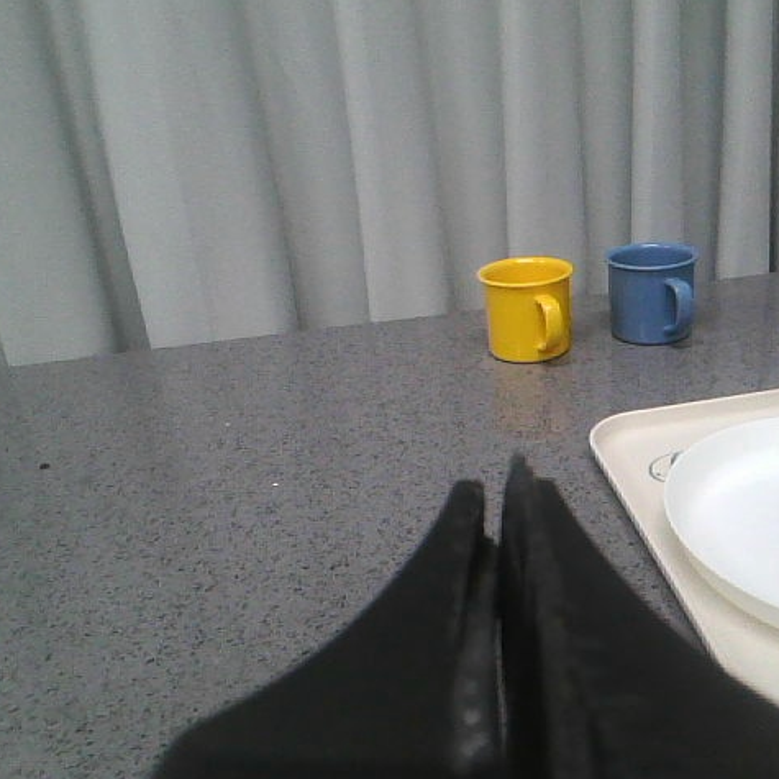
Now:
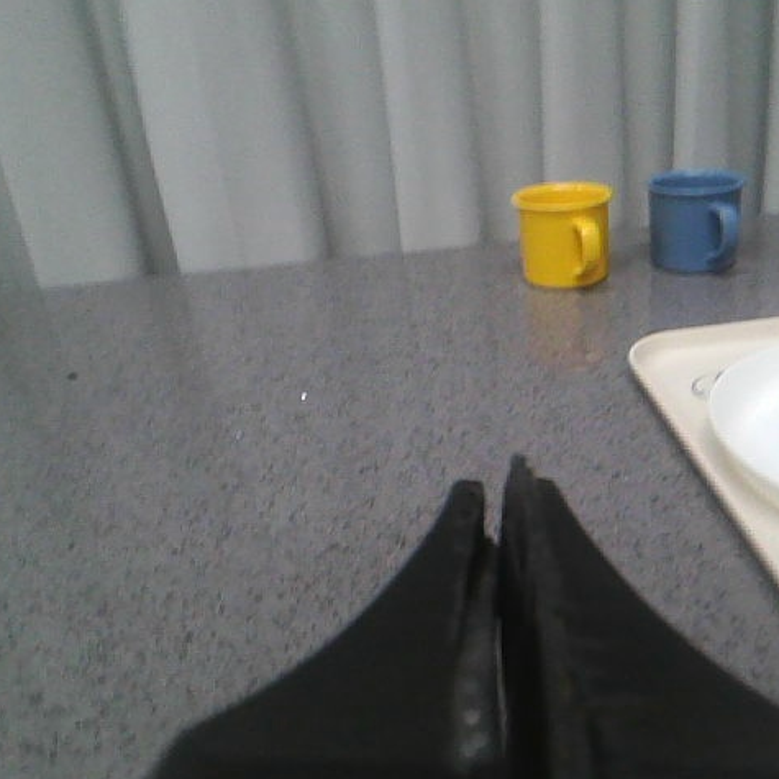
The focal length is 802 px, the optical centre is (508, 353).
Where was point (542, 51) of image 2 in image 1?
[502, 130]
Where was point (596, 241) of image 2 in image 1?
[558, 317]
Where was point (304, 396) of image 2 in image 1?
[275, 484]
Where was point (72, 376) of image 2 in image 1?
[44, 466]
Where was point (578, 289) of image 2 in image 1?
[541, 363]
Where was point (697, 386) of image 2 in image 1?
[654, 469]
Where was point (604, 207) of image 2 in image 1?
[565, 282]
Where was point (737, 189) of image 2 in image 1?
[691, 263]
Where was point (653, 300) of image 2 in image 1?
[613, 375]
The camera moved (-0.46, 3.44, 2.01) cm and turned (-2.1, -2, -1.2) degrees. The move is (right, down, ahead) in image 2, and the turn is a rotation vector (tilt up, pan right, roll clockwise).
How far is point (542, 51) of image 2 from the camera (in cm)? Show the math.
Same point in image 1: (502, 130)
Lens distortion: small
Corrected for the turn = (502, 130) rotated by (2.1, 2, 1.2) degrees = (535, 98)
Disparity in y = 98 − 51 = 47 px
Pixels from centre = 98 − 353 = -255 px
Depth = (focal length × move down − pixels from centre × move ahead) / disparity = (802 × 3.44 − (-255) × 2.01) / 47 = (2758.88 − (-512.55)) / 47 = 3271.43 / 47 = 69.6 cm
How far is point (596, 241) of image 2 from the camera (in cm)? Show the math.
Same point in image 1: (558, 317)
Lens distortion: small
Corrected for the turn = (558, 317) rotated by (2.1, 2, 1.2) degrees = (587, 289)
Disparity in y = 289 − 241 = 48 px
Pixels from centre = 289 − 353 = -64 px
Depth = (focal length × move down − pixels from centre × move ahead) / disparity = (802 × 3.44 − (-64) × 2.01) / 48 = (2758.88 − (-128.64)) / 48 = 2887.52 / 48 = 60.2 cm
